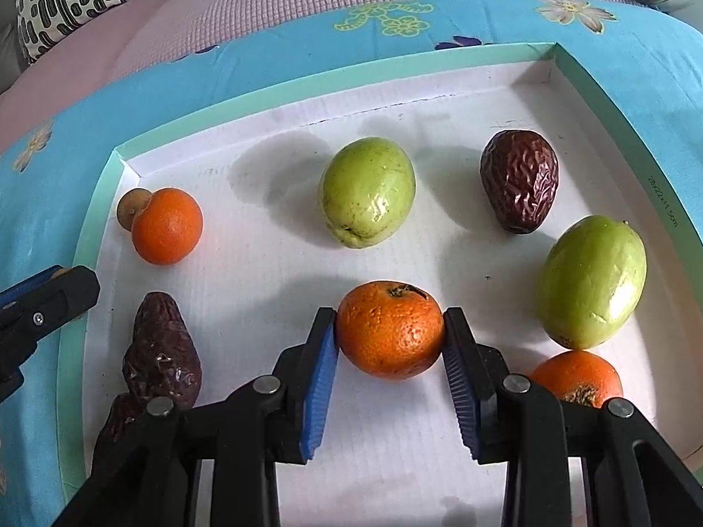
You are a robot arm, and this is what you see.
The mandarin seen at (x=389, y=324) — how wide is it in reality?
around 3.4 centimeters
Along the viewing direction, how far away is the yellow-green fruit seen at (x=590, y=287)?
around 9.7 centimeters
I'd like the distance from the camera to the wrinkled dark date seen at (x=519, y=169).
around 13.2 centimeters
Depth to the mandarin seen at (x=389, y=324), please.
around 10.4 centimeters
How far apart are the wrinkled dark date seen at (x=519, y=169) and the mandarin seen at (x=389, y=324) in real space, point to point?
around 7.8 centimeters
